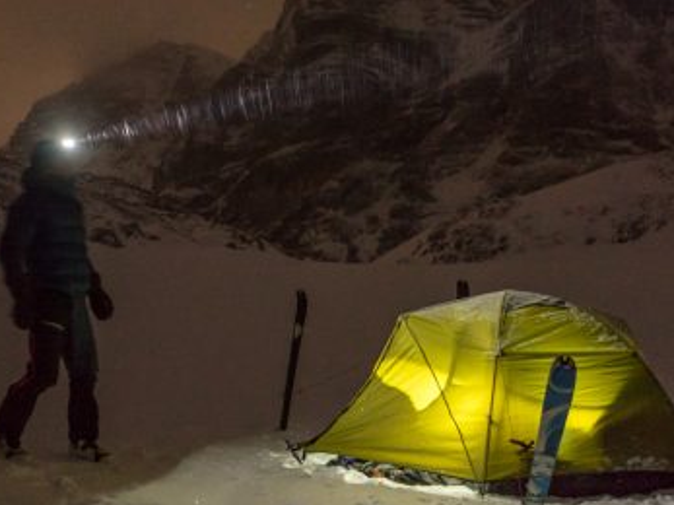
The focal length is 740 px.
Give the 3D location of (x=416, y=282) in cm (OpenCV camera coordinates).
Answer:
(261, 107, 2445)

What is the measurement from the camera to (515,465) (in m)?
5.51

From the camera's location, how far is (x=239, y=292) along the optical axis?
22.0m

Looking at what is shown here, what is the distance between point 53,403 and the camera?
29.0 ft

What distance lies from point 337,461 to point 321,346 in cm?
972

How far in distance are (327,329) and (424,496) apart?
12.7 metres

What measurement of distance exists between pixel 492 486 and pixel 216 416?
4424mm

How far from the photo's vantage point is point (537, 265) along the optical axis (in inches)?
1169

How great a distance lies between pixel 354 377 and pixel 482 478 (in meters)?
7.04

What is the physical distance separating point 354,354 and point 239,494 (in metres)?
10.1

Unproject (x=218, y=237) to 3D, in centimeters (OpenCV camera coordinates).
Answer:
(-537, -55, 3338)

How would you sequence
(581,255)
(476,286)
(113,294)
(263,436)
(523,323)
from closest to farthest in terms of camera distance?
(523,323) < (263,436) < (113,294) < (476,286) < (581,255)

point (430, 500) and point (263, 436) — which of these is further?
point (263, 436)

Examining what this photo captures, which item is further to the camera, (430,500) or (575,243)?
(575,243)

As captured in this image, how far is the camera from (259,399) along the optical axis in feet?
34.3

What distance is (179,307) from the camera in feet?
62.8

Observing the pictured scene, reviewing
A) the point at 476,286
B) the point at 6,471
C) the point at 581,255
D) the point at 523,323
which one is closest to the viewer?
the point at 6,471

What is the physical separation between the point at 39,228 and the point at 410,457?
3.35 meters

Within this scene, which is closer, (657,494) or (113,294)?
(657,494)

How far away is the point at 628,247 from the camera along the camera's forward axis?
30324 mm

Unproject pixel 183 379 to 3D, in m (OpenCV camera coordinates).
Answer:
(-2.45, 2.05, 11.54)

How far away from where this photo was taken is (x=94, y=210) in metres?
29.7

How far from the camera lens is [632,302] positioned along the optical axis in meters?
21.9
